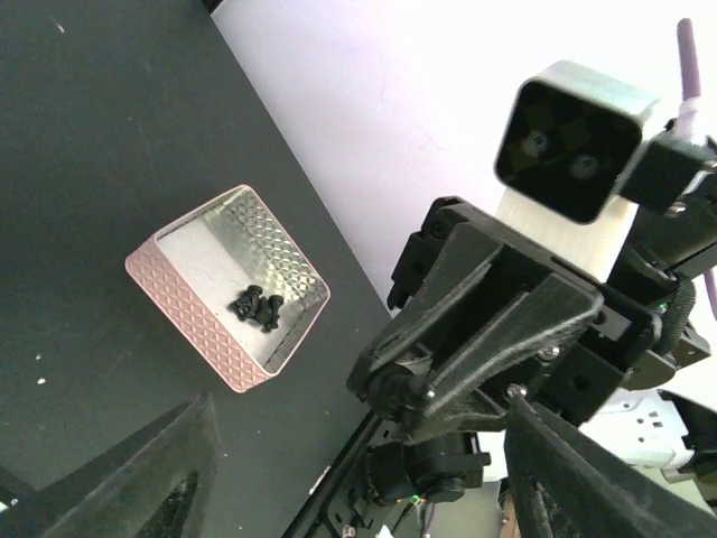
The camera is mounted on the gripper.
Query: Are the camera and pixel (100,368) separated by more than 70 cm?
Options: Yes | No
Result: No
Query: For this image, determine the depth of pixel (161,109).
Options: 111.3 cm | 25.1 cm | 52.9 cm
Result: 52.9 cm
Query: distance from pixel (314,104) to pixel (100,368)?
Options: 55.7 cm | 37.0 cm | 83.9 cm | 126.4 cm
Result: 55.7 cm
